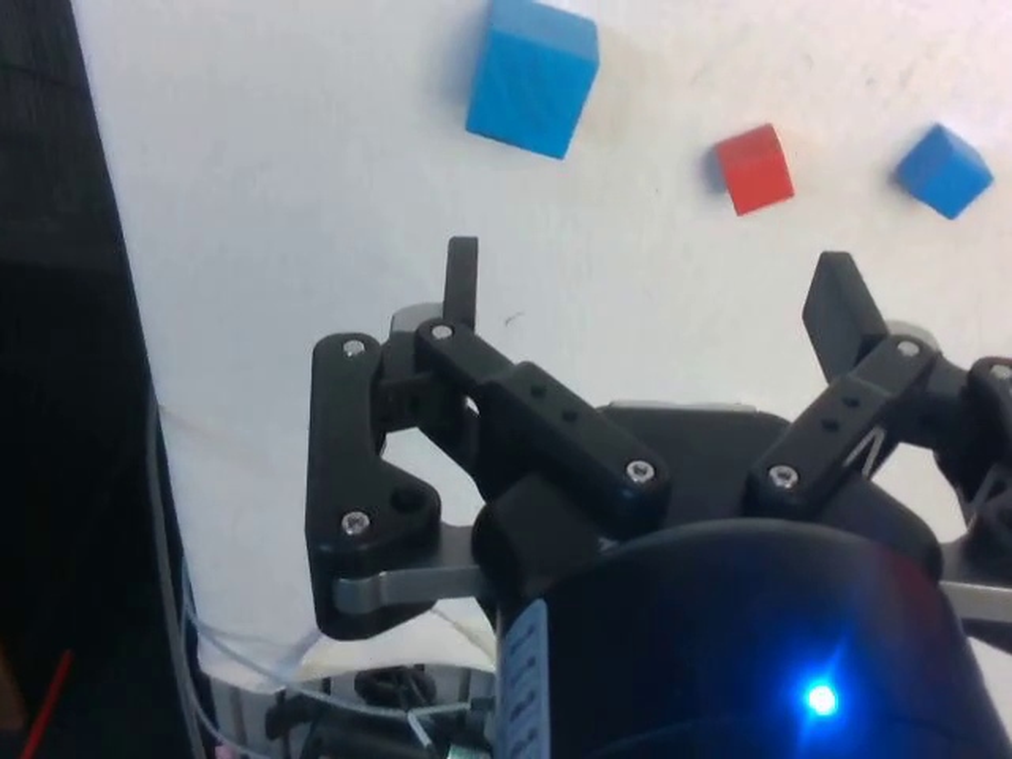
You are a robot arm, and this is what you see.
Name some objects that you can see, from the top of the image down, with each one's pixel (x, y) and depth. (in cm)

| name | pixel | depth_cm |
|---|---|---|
| blue cube | [538, 67] | 42.3 |
| red cube | [753, 165] | 47.4 |
| blue cube | [943, 171] | 47.1 |

